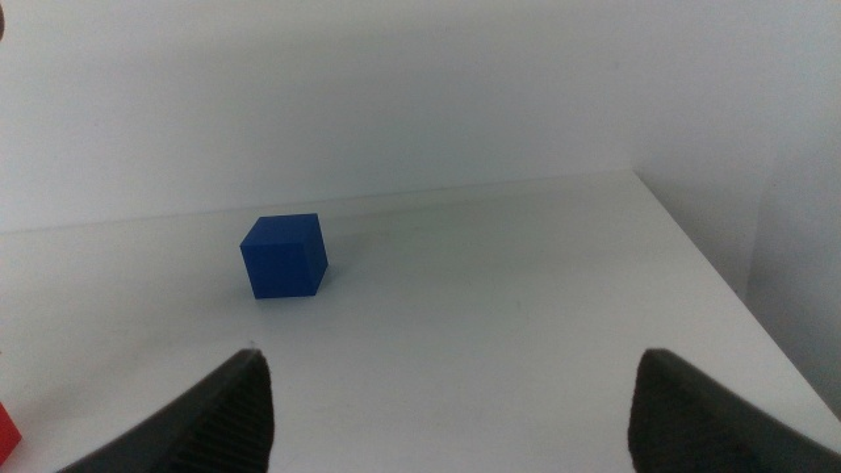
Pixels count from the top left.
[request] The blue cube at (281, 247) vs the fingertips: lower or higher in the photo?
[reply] higher
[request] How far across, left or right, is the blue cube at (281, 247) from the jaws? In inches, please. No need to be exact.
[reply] 5 in left
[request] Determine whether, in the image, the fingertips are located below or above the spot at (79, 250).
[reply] below
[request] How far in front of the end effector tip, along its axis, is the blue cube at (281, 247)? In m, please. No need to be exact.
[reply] roughly 0.33 m
